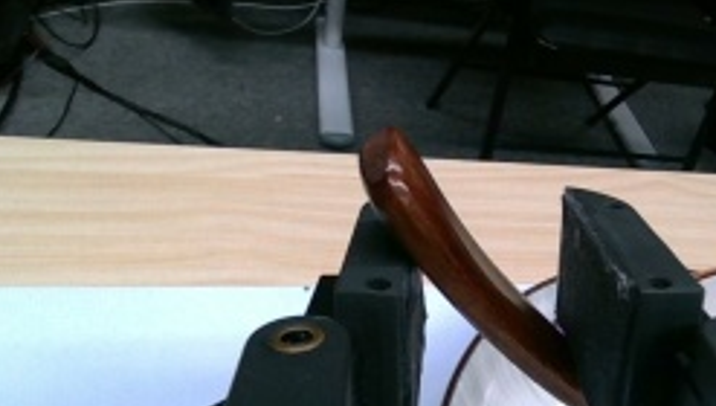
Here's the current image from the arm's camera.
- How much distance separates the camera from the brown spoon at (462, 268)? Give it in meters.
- Around 0.09 m.
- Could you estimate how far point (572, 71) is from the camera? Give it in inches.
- Around 39 in.
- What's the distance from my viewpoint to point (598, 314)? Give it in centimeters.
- Around 8 cm.
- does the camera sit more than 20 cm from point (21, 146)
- Yes.
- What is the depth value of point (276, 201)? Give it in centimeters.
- Around 29 cm.
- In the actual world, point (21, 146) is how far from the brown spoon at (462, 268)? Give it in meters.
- Around 0.26 m.
